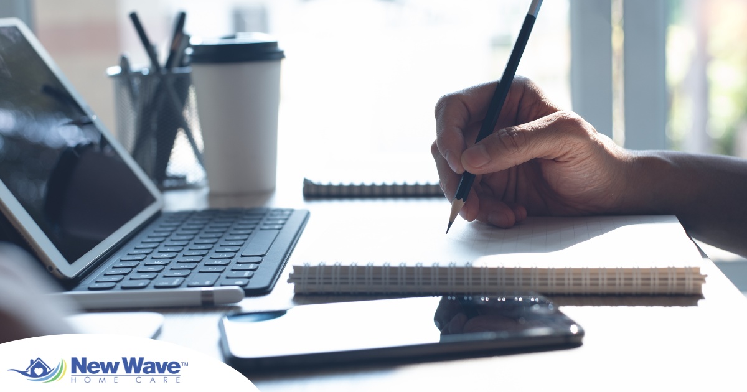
is the pen holder over 8.6 centimeters wide
=> No
Depth of the disposable coffee cup @ <238, 111> from the viewer?
=> The disposable coffee cup @ <238, 111> lies at roughly 75.7 centimeters from the camera.
Teleop here, how wide is the pen @ <155, 298> so I can set the jaws?
=> The pen @ <155, 298> is approximately 0.8 centimeters in width.
